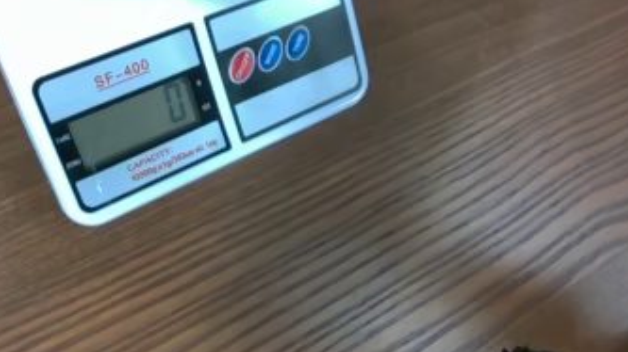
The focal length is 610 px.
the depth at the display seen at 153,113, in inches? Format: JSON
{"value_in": 9.6}

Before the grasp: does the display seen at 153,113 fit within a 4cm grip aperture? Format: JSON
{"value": true}

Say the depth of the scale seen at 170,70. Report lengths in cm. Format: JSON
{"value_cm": 24.3}

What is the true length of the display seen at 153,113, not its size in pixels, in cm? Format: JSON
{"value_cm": 5.0}

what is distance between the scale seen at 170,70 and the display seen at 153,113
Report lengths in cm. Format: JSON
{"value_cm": 1.8}

